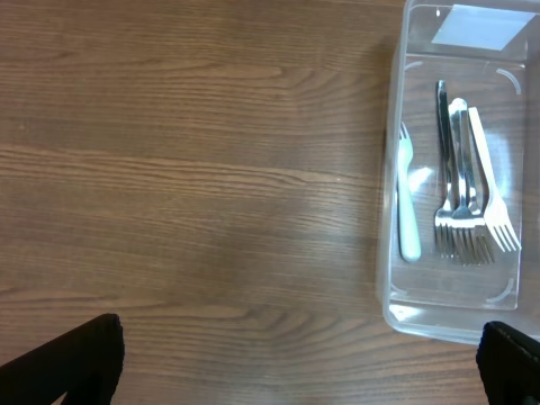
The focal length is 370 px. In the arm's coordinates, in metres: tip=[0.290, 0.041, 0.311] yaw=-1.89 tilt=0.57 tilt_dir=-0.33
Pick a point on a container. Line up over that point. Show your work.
Container: pixel (515, 51)
Spot straight below the gripper: (300, 265)
Error right in the picture ≈ 0.242 m
Error up in the picture ≈ 0.243 m
Picture right, in the arm's axes = (cos(yaw), sin(yaw)) = (cos(-1.89), sin(-1.89)) = (-0.314, -0.949)
Picture up, in the arm's axes = (-sin(yaw), cos(yaw)) = (0.949, -0.314)
Move = error right × picture right + error up × picture up = 0.242 × (-0.314, -0.949) + 0.243 × (0.949, -0.314) = (0.155, -0.306) m
New position = tip + move = (0.290, 0.041) + (0.155, -0.306) = (0.445, -0.265) m
Length of the move = √(0.155² + (-0.306)²) = 0.343 m
Already lined up (within 0.02 m)? 0.343 ≥ 0.02, so no
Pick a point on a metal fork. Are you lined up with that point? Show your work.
Metal fork: pixel (467, 217)
Spot straight below the gripper: (300, 265)
Error right in the picture ≈ 0.186 m
Error up in the picture ≈ 0.055 m
Picture right, in the arm's axes = (cos(yaw), sin(yaw)) = (cos(-1.89), sin(-1.89)) = (-0.314, -0.949)
Picture up, in the arm's axes = (-sin(yaw), cos(yaw)) = (0.949, -0.314)
Move = error right × picture right + error up × picture up = 0.186 × (-0.314, -0.949) + 0.055 × (0.949, -0.314) = (-0.006, -0.194) m
New position = tip + move = (0.290, 0.041) + (-0.006, -0.194) = (0.284, -0.153) m
Length of the move = √((-0.006)² + (-0.194)²) = 0.194 m
Lined up (within 0.02 m)? 0.194 ≥ 0.02, so no
